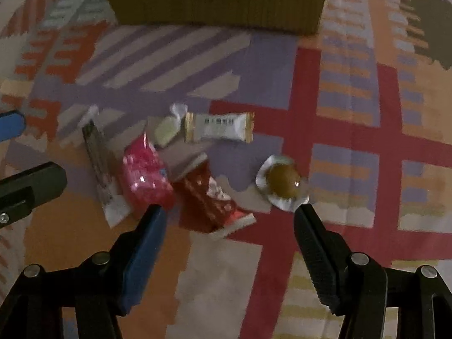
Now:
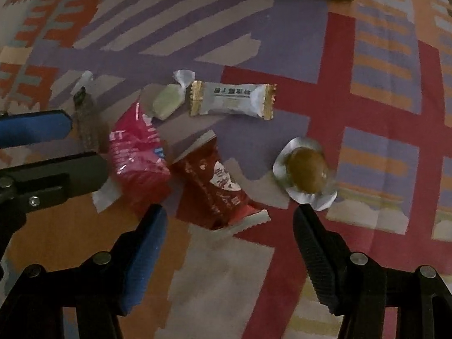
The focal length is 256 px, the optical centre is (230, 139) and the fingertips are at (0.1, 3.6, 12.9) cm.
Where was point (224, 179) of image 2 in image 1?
[217, 191]
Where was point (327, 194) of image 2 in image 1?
[301, 198]
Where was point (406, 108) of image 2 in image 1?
[366, 123]
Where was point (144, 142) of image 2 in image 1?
[151, 165]
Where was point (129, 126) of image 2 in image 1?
[138, 153]
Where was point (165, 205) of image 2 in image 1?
[169, 217]
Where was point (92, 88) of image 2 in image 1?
[98, 121]
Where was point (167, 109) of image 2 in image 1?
[166, 137]
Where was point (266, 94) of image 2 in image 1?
[247, 121]
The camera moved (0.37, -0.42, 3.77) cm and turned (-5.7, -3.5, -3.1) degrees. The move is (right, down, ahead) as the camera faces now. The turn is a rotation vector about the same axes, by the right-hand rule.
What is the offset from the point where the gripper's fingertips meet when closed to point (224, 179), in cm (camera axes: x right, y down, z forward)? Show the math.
Match in image 1: (217, 191)
Lens distortion: small
With the camera's turn undone = (217, 191) rotated by (5.7, 3.5, 3.1) degrees = (231, 165)
Disparity in y = 165 − 179 = -14 px
Pixels from centre = 165 − 139 = 26 px
Depth = (focal length × move down − pixels from centre × move ahead) ÷ disparity = (256 × (-0.42) − 26 × 3.77) ÷ (-14) = (-107.52 − 98.02) ÷ (-14) = -205.54 ÷ (-14) = 14.7 cm
Right of the camera = (x − centre x) × depth ÷ focal length = (224 − 230) × 14.7 ÷ 256 = -0.3 cm
Down from the camera = (y − centre y) × depth ÷ focal length = (179 − 139) × 14.7 ÷ 256 = 2.3 cm
From the fingertips = (right, down, depth) − fingertips = (-0.3, 2.3, 14.7) − (0.1, 3.6, 12.9) = (-0.4, -1.3, 1.8) cm
Between the fingers? no
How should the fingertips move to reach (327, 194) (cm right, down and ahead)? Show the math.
Match in image 1: (301, 198)
Lens distortion: small
With the camera's turn undone = (301, 198) rotated by (5.7, 3.5, 3.1) degrees = (314, 177)
Disparity in y = 177 − 194 = -17 px
Pixels from centre = 177 − 139 = 38 px
Depth = (focal length × move down − pixels from centre × move ahead) ÷ disparity = (256 × (-0.42) − 38 × 3.77) ÷ (-17) = (-107.52 − 143.26) ÷ (-17) = -250.78 ÷ (-17) = 14.8 cm
Right of the camera ≈ 6.1 cm
Down from the camera ≈ 3.4 cm
From the fingertips = (right, down, depth) − fingertips = (6.1, 3.4, 14.8) − (0.1, 3.6, 12.9) = (6.0, -0.2, 1.9) cm
Between the fingers? no
